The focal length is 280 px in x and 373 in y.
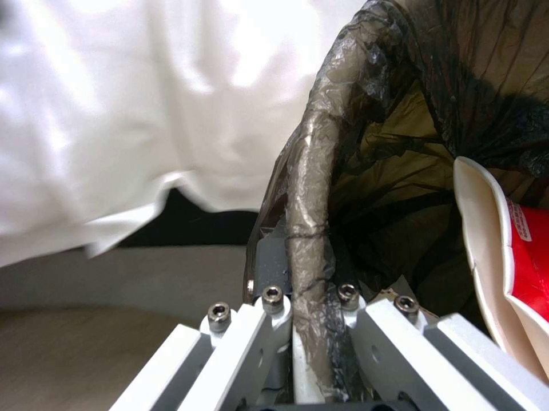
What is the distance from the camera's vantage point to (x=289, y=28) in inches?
10.12

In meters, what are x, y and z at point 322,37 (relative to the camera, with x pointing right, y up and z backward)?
(0.047, 0.124, -0.274)

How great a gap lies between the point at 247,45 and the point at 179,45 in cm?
5.8

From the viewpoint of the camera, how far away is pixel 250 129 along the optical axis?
10.52 inches

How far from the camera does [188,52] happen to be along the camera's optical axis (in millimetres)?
232

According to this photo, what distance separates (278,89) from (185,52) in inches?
3.34

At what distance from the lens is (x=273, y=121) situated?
0.892 feet

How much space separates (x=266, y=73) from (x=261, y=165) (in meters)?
0.071

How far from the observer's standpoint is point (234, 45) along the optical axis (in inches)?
9.43

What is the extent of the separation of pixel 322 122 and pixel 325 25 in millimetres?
185

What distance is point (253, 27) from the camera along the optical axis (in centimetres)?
24.3

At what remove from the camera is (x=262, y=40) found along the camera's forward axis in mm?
248

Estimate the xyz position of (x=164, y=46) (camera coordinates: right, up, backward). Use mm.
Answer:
(-92, 99, -231)

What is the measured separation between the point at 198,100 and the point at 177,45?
0.120 ft

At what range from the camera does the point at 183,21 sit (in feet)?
0.747

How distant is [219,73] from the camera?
0.239 metres

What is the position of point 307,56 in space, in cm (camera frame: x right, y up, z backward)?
(3.1, 10.7, -26.8)
